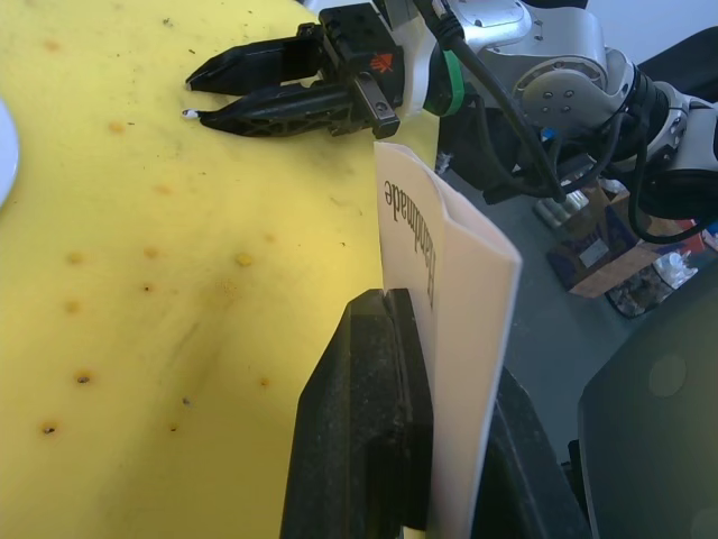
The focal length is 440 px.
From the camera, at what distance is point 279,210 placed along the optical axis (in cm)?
20.6

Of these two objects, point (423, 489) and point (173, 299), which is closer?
point (423, 489)

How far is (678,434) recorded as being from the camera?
17.9 cm

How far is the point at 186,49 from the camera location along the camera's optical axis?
239mm

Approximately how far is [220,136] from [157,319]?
0.105m

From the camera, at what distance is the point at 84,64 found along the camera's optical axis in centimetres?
19.7

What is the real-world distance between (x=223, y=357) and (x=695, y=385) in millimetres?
190

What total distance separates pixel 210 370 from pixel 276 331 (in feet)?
0.097

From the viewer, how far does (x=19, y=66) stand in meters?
0.179

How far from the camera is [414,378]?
0.210 feet

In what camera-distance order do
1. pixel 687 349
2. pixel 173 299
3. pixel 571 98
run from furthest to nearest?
pixel 571 98, pixel 687 349, pixel 173 299

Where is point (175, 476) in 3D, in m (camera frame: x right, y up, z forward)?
(-0.052, -0.059, 0.125)

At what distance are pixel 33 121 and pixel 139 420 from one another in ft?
0.407

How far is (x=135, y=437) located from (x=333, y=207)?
13.8 cm

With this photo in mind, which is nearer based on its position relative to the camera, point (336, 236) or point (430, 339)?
point (430, 339)

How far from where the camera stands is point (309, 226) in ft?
0.687

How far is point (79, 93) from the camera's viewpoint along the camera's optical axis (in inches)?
7.32

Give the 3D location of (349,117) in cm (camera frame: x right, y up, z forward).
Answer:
(-0.4, 8.3, 23.9)

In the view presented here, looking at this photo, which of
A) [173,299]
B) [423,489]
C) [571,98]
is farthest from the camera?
[571,98]

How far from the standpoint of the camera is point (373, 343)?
0.232 feet

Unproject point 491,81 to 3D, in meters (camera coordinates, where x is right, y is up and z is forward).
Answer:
(0.060, 0.084, 0.195)

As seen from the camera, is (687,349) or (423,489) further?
(687,349)

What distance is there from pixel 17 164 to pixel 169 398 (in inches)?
3.59
